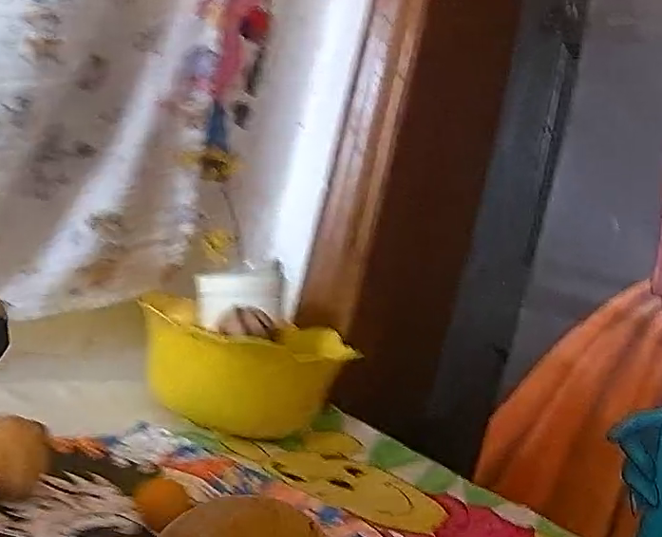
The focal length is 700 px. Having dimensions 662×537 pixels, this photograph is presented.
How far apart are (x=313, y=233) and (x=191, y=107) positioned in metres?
0.20

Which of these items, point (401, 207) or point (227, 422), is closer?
point (227, 422)

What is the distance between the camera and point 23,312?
0.59 metres

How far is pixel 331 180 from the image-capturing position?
2.650 ft

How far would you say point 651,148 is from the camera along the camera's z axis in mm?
817

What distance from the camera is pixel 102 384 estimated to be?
2.258 feet

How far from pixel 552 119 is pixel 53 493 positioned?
0.76 meters

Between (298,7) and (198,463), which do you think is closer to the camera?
(198,463)

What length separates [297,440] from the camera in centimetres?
67.0

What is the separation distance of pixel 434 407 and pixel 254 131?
434 millimetres

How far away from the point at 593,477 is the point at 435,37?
0.55 meters

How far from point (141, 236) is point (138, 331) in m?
0.11

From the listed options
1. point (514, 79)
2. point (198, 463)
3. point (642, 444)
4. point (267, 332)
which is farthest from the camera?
point (514, 79)

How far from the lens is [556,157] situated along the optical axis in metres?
0.89

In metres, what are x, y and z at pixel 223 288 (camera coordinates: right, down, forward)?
(-0.095, 0.018, 0.631)

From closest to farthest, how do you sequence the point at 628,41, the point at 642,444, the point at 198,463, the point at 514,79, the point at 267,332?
the point at 198,463, the point at 267,332, the point at 642,444, the point at 628,41, the point at 514,79

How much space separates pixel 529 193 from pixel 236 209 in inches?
15.16

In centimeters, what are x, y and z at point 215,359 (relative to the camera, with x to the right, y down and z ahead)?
(-9.8, 7.6, 59.5)

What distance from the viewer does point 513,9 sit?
0.93 meters

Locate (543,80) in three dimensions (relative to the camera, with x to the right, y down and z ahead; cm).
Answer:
(28.8, -26.1, 91.2)

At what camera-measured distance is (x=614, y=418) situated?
0.80 m

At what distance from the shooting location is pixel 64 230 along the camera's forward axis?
619 mm

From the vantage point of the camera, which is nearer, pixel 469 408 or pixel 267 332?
pixel 267 332
